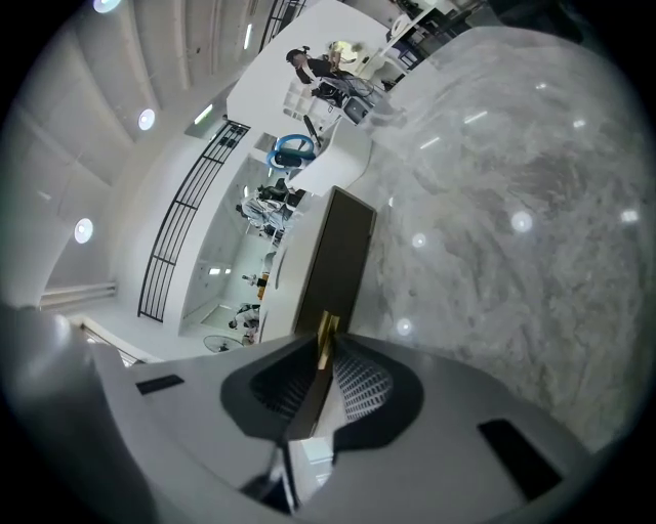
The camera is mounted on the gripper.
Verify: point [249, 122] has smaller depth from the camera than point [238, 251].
yes

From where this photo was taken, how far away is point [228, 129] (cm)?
It's roughly 359 centimeters from the lens.

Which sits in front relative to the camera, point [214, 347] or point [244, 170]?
Point [214, 347] sits closer.

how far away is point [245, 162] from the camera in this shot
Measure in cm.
About 362 centimeters.

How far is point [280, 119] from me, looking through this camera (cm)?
That's 307 centimeters.

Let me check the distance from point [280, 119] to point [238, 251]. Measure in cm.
Somewhere around 540 centimeters.

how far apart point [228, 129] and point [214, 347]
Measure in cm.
Straight line: 606 centimeters.

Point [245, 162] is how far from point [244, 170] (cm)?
Estimated: 30 centimeters.

